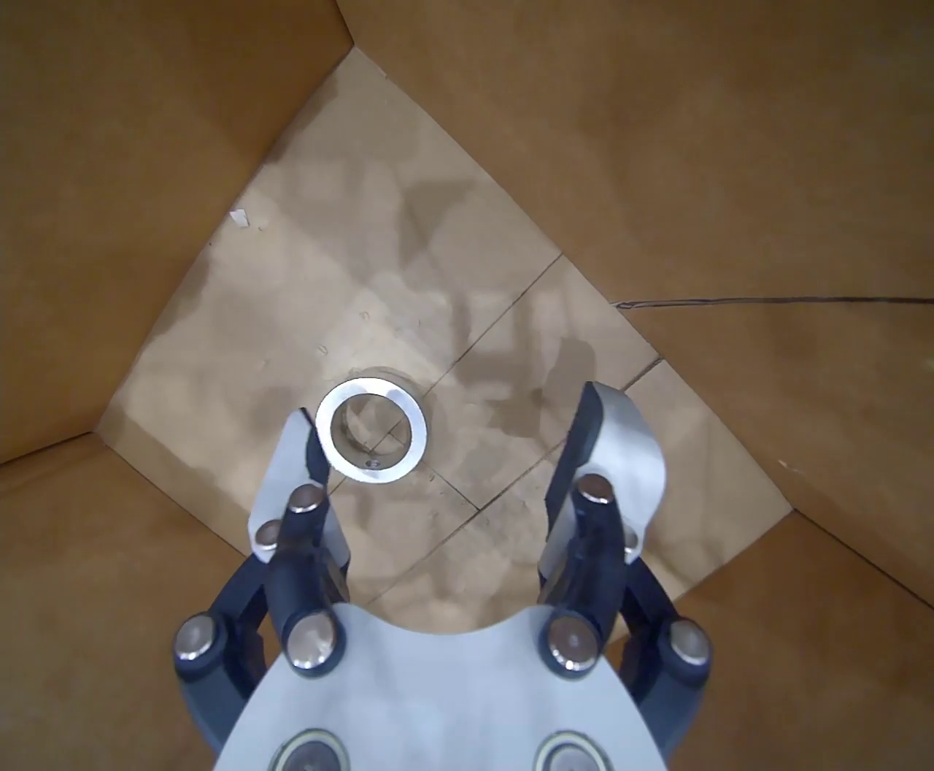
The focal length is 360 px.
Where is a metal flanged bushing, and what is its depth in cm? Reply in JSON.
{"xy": [348, 456], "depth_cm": 16.9}
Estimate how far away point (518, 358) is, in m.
0.17
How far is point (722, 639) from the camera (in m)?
0.16
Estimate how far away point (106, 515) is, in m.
0.16
